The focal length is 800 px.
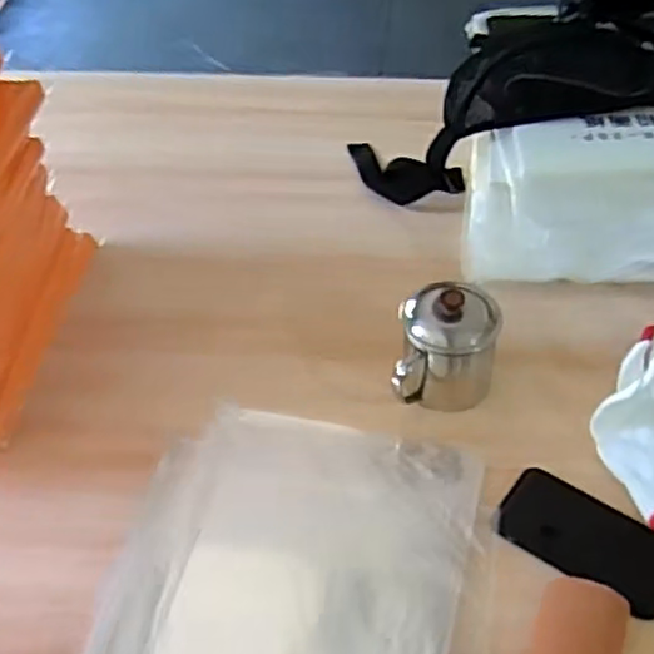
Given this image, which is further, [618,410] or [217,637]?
[618,410]

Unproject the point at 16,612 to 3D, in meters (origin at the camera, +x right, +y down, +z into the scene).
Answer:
(-0.252, 0.232, 0.655)

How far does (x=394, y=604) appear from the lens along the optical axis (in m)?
0.620

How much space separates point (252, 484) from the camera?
2.267 feet

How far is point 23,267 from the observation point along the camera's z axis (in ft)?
2.568

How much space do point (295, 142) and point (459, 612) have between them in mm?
676

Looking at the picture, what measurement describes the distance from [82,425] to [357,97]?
0.629 m

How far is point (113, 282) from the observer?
2.952 feet

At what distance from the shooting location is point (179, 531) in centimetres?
66.2

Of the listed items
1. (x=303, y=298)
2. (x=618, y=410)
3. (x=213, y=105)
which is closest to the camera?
(x=618, y=410)

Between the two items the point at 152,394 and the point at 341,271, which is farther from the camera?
the point at 341,271

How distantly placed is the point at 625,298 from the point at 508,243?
0.148 m

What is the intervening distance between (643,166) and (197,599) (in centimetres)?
61.4

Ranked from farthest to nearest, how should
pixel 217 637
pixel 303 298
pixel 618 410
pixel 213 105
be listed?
pixel 213 105 > pixel 303 298 > pixel 618 410 > pixel 217 637

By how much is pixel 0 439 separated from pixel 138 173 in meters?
0.418

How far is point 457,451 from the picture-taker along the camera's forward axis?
2.393ft

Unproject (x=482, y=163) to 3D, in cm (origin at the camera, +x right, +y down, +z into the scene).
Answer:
(17.3, -18.1, 89.6)

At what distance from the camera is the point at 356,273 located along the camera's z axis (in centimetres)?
91.1

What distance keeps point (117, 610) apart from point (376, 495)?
0.228m

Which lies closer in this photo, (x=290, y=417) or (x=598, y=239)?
(x=290, y=417)

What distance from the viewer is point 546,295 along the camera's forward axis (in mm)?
878

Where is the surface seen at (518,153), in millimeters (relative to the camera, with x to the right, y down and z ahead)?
(207, -187, 873)

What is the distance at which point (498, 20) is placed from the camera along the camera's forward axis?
105.1 centimetres
